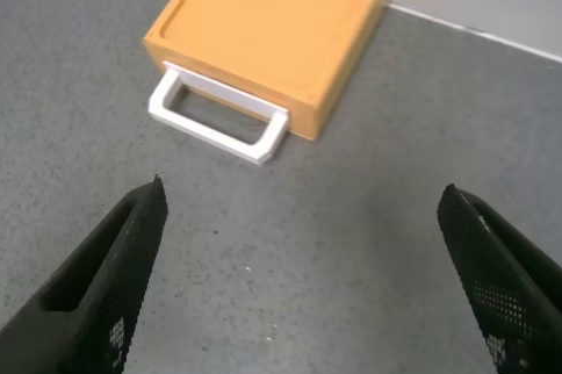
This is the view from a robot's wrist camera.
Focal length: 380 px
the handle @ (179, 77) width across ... 6.1 centimeters
